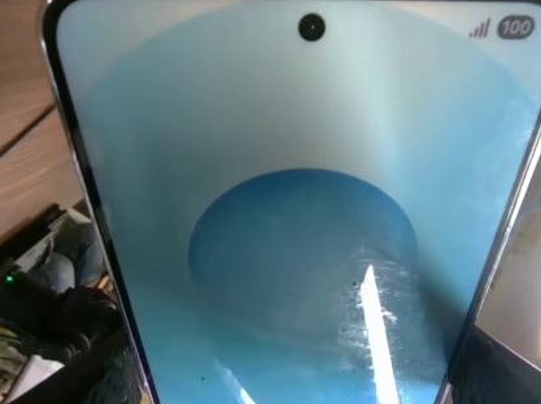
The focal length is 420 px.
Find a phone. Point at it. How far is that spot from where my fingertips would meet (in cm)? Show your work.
Where the fingertips would meet: at (292, 345), depth ≈ 9.5 cm
Phone: at (309, 118), depth ≈ 5.9 cm
Ahead = object depth - fingertip depth = 5.9 - 9.5 = -3.6 cm
Right of the fingertips ≈ 0.3 cm
Down from the fingertips ≈ -4.5 cm
Total distance = sqrt(ahead^2 + right^2 + down^2) = sqrt((-3.6)^2 + 0.3^2 + (-4.5)^2) = 5.8 cm
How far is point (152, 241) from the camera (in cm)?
7.0
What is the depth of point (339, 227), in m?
0.07
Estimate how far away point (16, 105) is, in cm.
33.0
